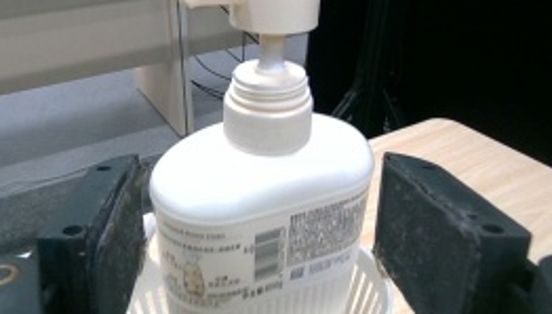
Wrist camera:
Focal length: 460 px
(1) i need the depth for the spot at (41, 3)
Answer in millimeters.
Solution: About 1296mm
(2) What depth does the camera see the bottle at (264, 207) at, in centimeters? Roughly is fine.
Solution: About 17cm
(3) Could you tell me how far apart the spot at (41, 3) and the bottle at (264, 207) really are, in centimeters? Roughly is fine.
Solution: About 141cm
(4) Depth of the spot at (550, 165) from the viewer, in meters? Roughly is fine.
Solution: About 1.20m
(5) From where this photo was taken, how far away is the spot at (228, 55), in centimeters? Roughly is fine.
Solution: About 216cm
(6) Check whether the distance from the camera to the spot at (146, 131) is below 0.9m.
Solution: No
